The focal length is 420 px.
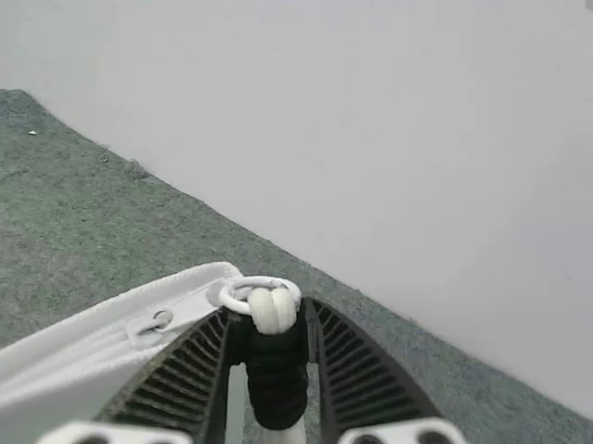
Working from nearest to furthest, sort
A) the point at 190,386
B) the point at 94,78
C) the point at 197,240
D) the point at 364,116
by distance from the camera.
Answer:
1. the point at 190,386
2. the point at 364,116
3. the point at 197,240
4. the point at 94,78

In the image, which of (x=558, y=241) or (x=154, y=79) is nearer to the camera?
(x=558, y=241)

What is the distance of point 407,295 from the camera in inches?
18.40

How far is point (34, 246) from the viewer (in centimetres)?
40.7

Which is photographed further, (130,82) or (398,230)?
(130,82)

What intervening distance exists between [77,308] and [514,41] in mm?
433

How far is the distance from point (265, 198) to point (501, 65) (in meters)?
0.279

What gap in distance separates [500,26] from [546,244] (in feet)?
0.646

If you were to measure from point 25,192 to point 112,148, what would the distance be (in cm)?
14.1

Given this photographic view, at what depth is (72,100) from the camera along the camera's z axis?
1.895 feet

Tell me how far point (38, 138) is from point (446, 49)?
1.669 ft

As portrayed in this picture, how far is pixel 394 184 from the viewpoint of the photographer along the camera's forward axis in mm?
427

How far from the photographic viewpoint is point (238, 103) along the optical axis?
0.470 metres

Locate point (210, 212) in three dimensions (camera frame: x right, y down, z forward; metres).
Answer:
(-0.122, -0.013, 0.535)

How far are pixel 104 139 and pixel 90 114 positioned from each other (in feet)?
0.123

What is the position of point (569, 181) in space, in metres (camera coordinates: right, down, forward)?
(0.226, -0.035, 0.361)

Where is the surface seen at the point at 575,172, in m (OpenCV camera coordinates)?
(0.229, -0.043, 0.356)

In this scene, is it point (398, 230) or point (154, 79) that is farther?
point (154, 79)

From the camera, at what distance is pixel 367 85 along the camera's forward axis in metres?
0.404

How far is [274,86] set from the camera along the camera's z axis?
0.445 metres

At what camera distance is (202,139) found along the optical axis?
1.668 feet

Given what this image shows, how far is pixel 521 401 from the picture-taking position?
0.432 meters

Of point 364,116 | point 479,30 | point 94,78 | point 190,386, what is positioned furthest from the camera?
point 94,78
